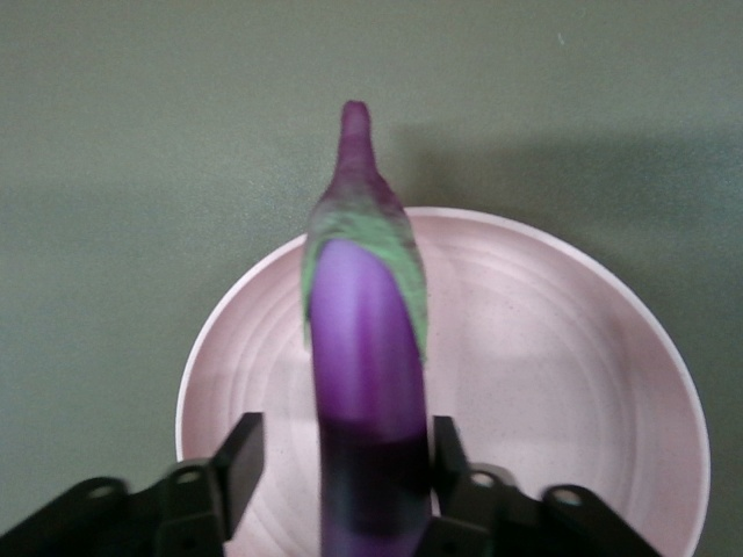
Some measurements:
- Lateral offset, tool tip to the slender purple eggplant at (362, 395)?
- 0.007 m to the right
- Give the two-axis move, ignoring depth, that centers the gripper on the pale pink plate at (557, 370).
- 0.080 m to the right and 0.028 m up
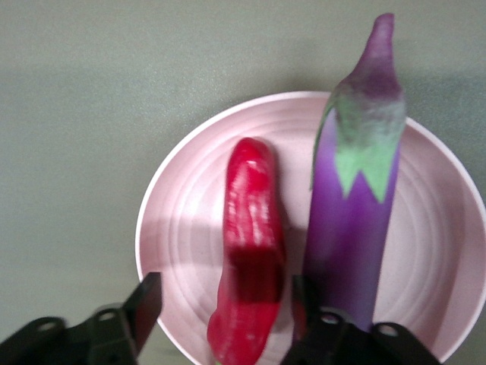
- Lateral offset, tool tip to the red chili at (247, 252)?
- 0.011 m to the right
